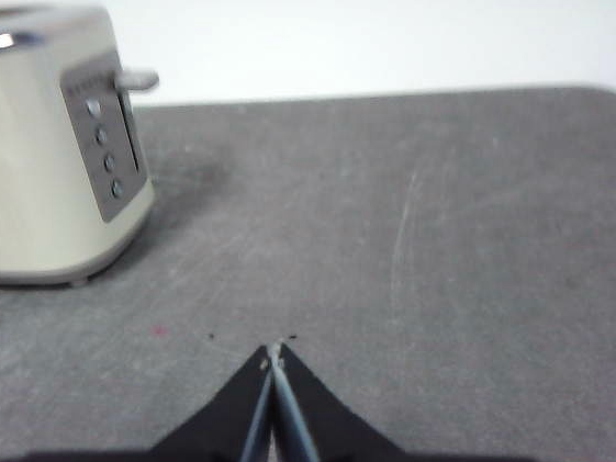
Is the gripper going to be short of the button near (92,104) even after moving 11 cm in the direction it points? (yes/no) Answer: yes
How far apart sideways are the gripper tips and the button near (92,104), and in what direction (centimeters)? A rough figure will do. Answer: left: 12
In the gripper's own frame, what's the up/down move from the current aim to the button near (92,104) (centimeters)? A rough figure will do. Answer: up: 5
